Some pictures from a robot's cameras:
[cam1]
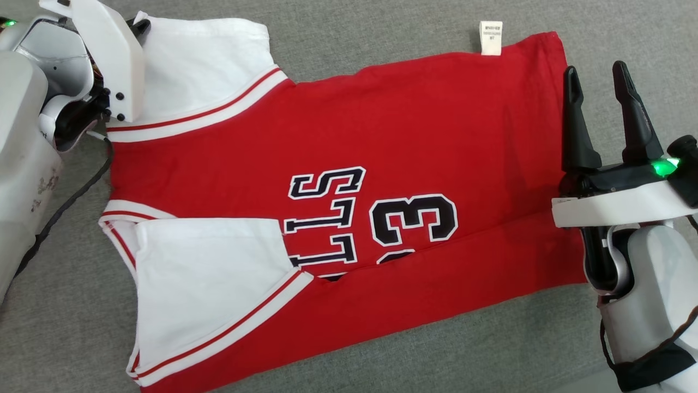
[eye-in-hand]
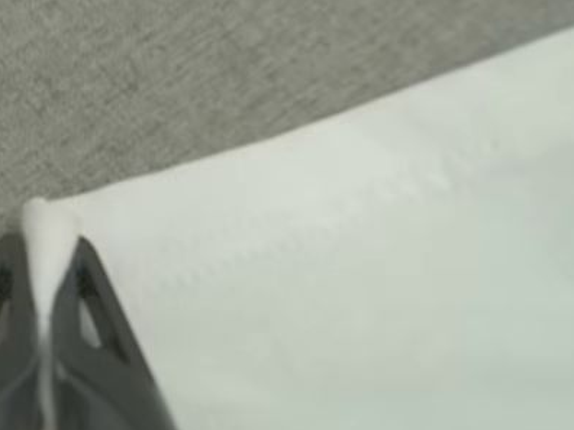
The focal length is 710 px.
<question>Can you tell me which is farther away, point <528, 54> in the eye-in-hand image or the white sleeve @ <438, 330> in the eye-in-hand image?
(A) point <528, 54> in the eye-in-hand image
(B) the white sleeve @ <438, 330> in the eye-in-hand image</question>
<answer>A</answer>
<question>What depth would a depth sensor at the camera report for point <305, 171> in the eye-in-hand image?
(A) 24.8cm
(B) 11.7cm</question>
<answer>B</answer>
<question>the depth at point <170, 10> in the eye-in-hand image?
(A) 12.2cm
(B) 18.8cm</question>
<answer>A</answer>
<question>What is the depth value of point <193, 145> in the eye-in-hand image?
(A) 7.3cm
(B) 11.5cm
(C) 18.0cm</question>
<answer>B</answer>
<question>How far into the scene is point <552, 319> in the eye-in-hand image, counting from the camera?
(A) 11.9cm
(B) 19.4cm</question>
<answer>A</answer>
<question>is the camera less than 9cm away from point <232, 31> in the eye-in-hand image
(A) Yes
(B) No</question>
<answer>B</answer>
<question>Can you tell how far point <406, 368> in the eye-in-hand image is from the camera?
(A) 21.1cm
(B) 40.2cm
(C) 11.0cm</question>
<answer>C</answer>
